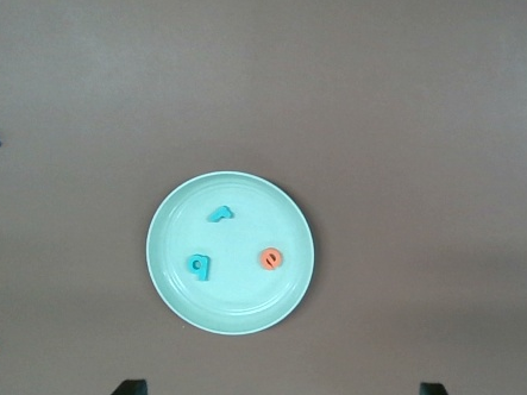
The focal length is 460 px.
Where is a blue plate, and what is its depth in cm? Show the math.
Position in the image: (213, 230)
Edges: (146, 252), (313, 252)
Size in pixels = 313 − 146 = 167 px
Real size ≈ 19.8 cm
Depth = focal length × real size ÷ size in pixels = 460 × 19.8 ÷ 167 = 54.5 cm
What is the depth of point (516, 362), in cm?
59.5
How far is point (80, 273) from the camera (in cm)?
57.7
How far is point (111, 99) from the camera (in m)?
0.537
